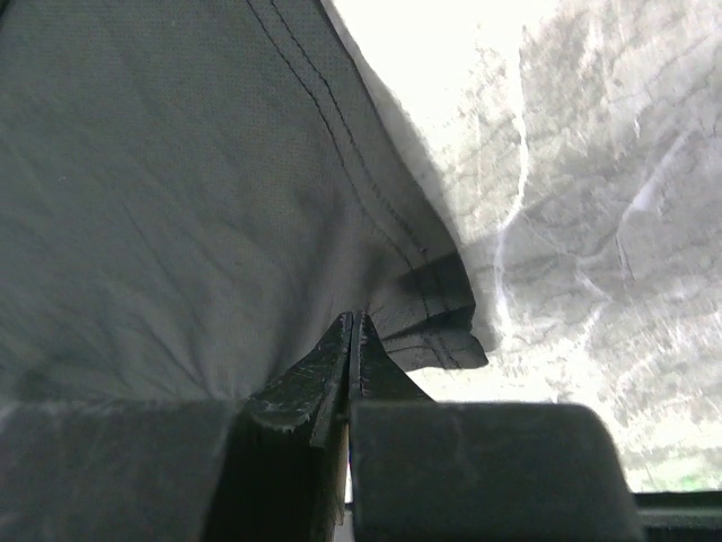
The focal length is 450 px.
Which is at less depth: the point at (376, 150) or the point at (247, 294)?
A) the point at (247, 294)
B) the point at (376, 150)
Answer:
B)
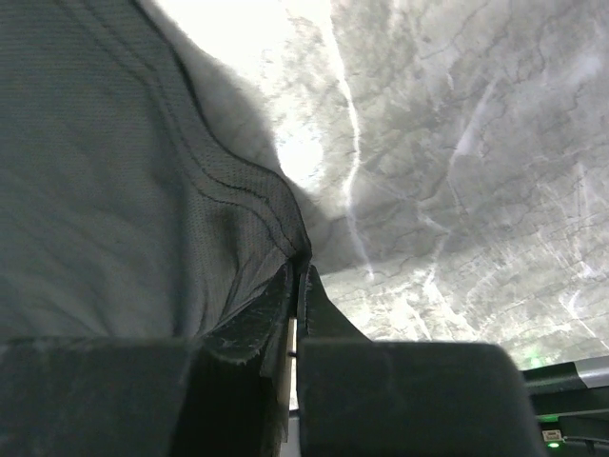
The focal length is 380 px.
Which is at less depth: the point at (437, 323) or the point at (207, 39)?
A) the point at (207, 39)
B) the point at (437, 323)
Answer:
A)
